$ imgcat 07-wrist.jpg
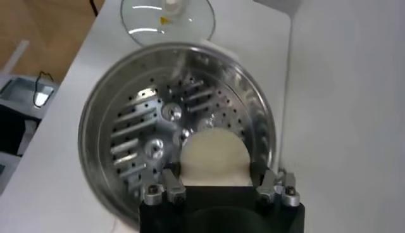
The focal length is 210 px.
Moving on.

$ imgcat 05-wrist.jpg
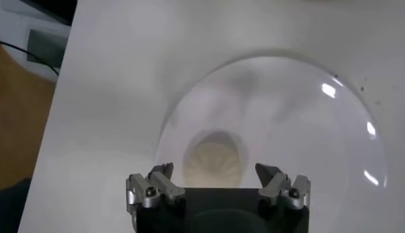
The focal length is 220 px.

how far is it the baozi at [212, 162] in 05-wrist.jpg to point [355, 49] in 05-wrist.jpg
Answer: 27 centimetres
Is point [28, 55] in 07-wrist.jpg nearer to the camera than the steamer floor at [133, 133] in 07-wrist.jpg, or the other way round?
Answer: the steamer floor at [133, 133] in 07-wrist.jpg
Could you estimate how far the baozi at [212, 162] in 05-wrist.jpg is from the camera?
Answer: 31 centimetres
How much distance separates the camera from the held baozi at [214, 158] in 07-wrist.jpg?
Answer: 23 centimetres
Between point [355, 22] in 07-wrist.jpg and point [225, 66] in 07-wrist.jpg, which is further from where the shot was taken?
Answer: point [355, 22] in 07-wrist.jpg
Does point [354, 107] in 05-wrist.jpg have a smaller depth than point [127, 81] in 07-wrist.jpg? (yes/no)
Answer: yes
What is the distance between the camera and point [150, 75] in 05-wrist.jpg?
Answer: 32 centimetres
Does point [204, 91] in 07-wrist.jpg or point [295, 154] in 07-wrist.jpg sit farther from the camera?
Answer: point [295, 154] in 07-wrist.jpg
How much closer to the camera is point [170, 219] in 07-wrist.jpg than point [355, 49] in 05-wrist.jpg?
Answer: 19 centimetres
